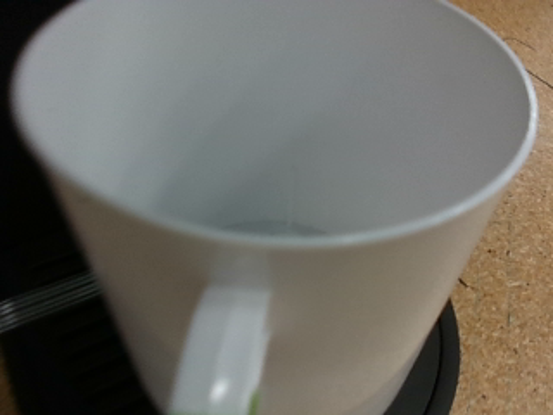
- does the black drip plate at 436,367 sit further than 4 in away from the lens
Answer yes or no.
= Yes.
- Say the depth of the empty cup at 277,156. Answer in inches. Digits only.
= 5.1
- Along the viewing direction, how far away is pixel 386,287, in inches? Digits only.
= 2.5
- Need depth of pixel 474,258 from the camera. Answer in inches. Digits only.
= 7.9
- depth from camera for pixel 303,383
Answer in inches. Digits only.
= 3.2
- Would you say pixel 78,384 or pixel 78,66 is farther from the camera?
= pixel 78,384
